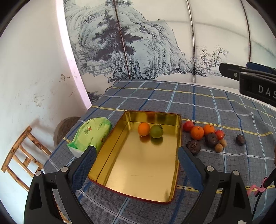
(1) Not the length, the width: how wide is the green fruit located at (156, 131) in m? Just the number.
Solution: 0.037
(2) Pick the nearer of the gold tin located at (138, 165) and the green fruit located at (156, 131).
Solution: gold tin
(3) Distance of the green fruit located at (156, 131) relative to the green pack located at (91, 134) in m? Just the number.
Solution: 0.178
